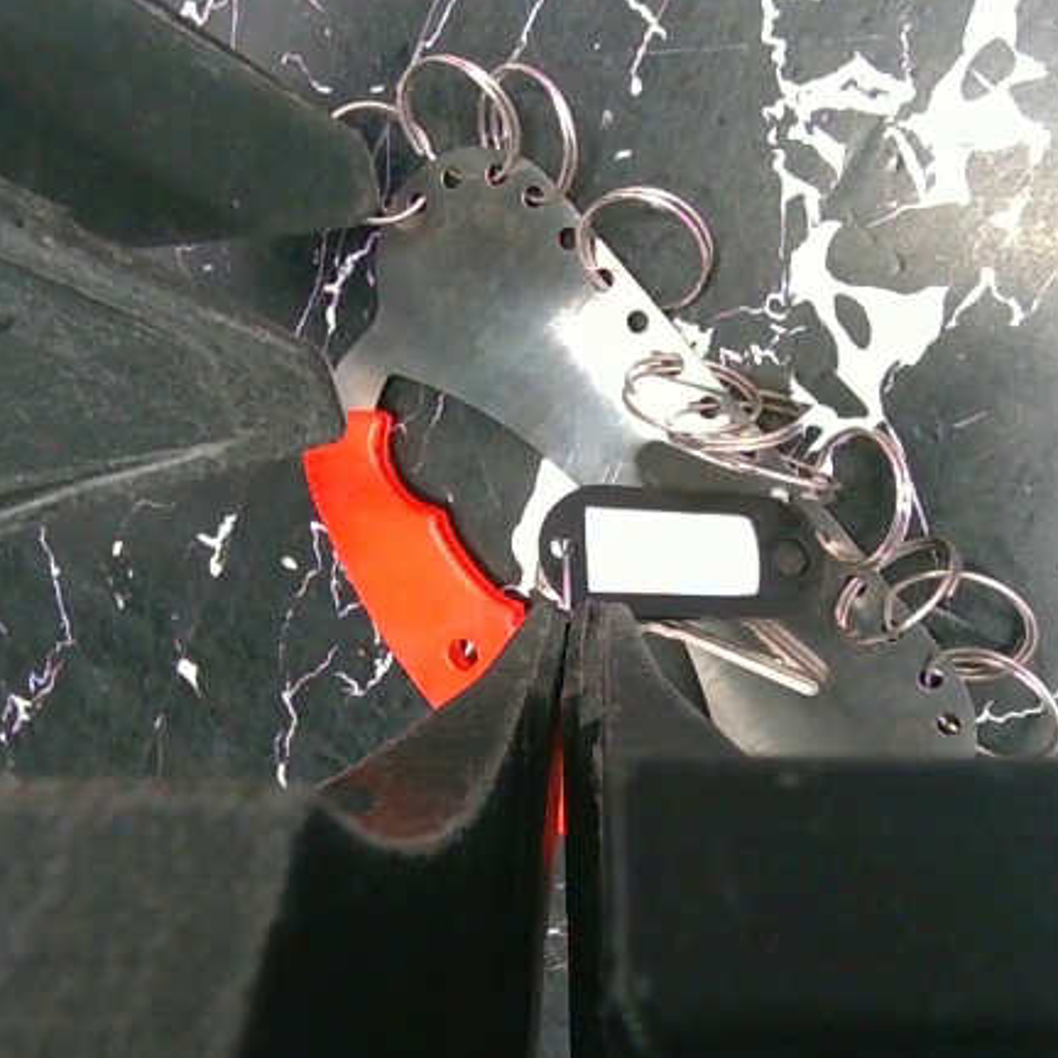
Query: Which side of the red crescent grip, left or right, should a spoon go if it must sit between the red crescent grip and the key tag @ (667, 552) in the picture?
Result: Right
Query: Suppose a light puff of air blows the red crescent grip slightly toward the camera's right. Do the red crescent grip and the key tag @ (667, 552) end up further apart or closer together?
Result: Closer together
